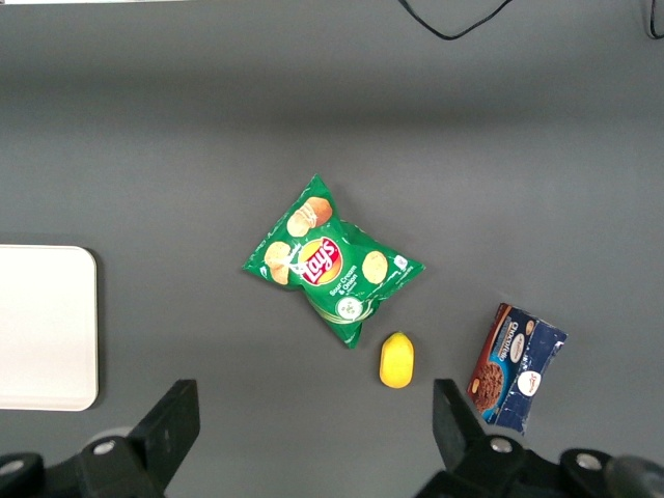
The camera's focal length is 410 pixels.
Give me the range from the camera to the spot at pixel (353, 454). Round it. 62 cm
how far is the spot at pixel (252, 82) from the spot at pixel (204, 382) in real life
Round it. 44 cm
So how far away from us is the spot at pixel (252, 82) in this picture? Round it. 57 cm
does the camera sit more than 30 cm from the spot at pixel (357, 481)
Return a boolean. true
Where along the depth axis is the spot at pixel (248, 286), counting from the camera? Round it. 59 cm
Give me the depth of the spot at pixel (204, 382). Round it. 63 cm
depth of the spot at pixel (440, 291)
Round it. 60 cm
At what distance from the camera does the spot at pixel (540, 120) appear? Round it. 58 cm
